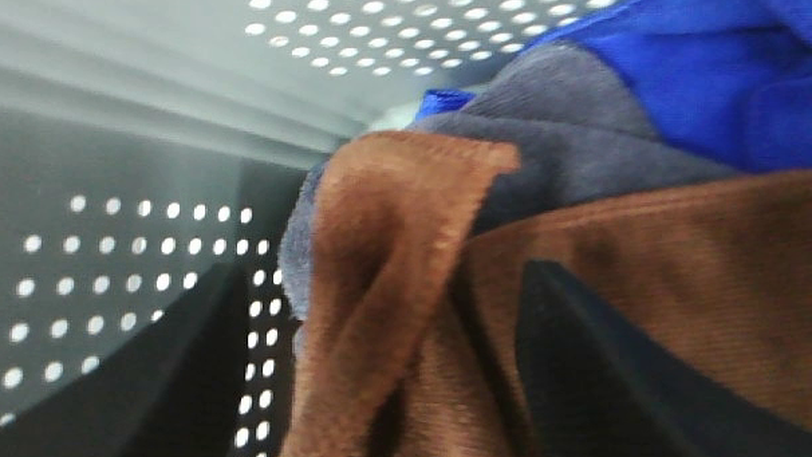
- the grey cloth near (558, 113) depth value: 7.0 in
- the blue cloth near (705, 60) offset from gripper (L/R): right: 3.2 in
- lateral move to align with the grey cloth near (558, 113): right: 1.9 in
- jaw tip to the towel near (397, 288) distance: 0.4 in
- end effector to the blue cloth near (705, 60) axial: 2.3 in
